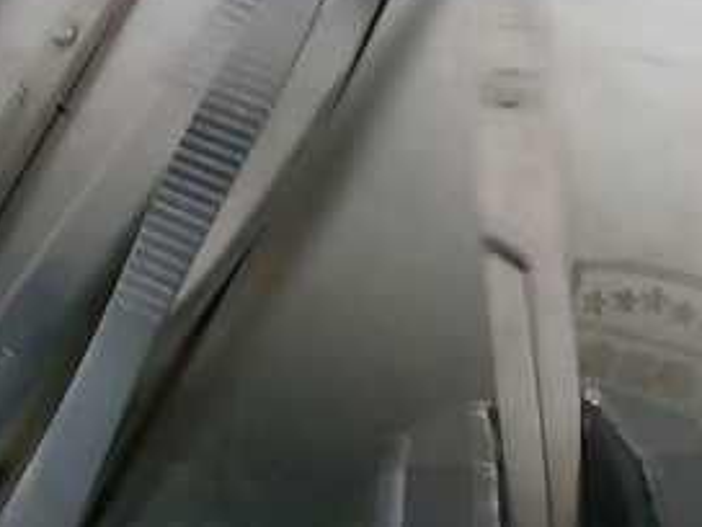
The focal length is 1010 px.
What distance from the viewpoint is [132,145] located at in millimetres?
131

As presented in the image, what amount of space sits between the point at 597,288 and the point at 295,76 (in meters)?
0.047

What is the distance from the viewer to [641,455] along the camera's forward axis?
0.241 ft

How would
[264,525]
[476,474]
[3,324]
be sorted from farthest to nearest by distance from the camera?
[3,324] > [264,525] > [476,474]

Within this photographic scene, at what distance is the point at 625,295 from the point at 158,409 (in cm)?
5.2

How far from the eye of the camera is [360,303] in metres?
0.114

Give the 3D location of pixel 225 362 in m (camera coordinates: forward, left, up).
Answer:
(0.114, 0.014, -0.011)

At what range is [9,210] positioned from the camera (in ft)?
0.441

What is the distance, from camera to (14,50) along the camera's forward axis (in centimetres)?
15.2

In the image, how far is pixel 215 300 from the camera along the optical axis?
118 millimetres

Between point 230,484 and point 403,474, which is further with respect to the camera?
point 230,484

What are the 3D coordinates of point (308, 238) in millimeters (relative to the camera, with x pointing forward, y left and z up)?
(120, 5, 3)

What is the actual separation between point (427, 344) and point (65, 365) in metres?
0.042

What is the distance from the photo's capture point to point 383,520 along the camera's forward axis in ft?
0.237

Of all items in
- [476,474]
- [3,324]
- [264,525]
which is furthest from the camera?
[3,324]

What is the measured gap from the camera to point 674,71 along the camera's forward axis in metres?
0.120

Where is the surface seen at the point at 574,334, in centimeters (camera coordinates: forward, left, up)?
(10.1, -2.3, -0.7)

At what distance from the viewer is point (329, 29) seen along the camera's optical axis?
132 mm

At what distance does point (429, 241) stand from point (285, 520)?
3.5cm

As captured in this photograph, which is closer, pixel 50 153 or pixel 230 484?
pixel 230 484

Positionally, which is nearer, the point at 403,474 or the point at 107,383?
the point at 403,474
